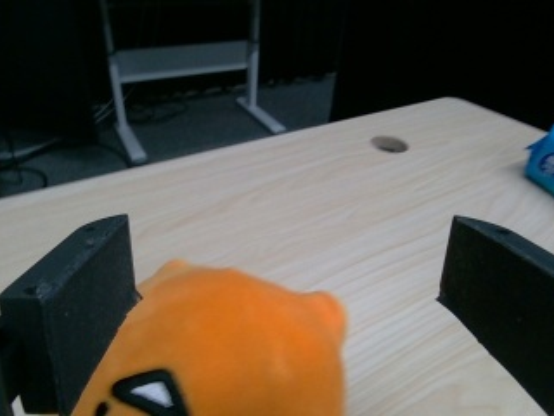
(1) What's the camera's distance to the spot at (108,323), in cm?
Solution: 8.1 cm
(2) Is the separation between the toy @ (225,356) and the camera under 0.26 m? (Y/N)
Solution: Y
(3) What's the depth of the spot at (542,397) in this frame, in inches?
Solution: 2.9 in
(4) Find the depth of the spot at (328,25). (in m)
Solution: 2.615 m
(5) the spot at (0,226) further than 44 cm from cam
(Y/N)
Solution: N
